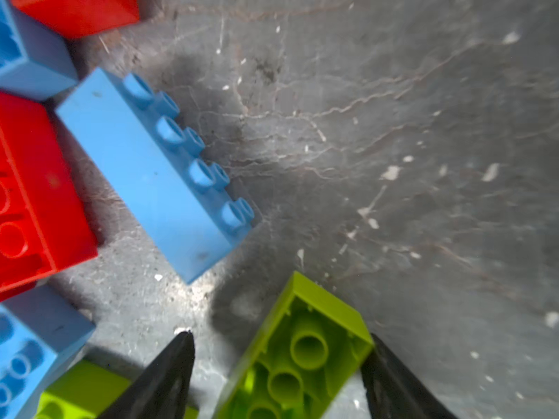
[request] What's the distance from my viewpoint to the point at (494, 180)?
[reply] About 0.091 m from the camera.
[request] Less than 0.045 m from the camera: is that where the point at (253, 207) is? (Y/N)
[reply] N.
